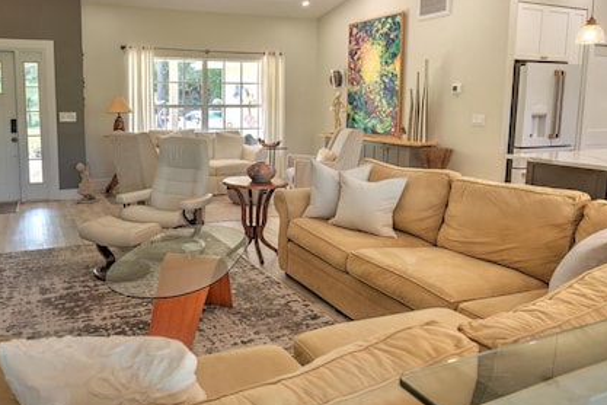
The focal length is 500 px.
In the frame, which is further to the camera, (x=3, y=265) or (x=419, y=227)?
(x=3, y=265)

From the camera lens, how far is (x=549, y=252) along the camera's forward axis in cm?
263

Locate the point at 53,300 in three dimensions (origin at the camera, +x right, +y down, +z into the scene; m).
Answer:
(-1.67, 0.65, 3.28)

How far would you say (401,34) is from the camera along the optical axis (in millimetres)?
6619

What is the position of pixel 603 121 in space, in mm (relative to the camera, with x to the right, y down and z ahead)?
(3540, -969, 6065)

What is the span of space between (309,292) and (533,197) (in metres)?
1.59

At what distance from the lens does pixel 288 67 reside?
8688 millimetres

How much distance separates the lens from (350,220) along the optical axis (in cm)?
344

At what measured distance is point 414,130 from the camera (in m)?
6.53

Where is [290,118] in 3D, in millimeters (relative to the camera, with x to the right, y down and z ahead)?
(-243, -1518, 8920)

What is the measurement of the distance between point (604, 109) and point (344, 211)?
431 cm

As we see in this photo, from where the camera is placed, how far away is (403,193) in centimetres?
345

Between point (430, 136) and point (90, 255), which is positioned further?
point (430, 136)

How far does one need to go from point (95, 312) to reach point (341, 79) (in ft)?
19.7

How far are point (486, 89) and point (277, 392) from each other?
17.3ft

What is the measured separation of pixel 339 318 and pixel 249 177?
1.71 metres

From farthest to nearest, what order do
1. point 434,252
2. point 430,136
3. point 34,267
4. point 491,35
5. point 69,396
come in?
point 430,136
point 491,35
point 34,267
point 434,252
point 69,396

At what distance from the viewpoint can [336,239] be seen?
3218mm

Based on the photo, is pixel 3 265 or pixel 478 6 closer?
pixel 3 265

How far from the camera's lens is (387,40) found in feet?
22.6

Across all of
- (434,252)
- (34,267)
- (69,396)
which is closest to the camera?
(69,396)

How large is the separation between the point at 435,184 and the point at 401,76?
375 cm

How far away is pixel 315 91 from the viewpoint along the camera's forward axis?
29.6ft
